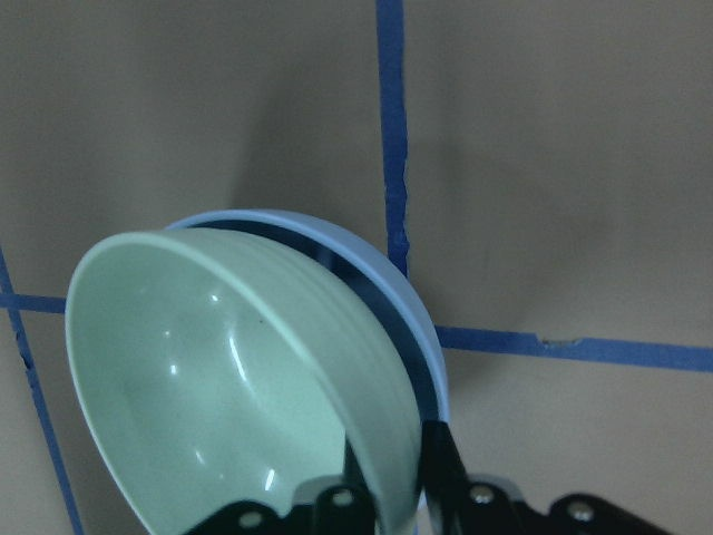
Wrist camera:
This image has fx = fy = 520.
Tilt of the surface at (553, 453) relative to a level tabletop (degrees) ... 0
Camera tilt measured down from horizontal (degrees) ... 63
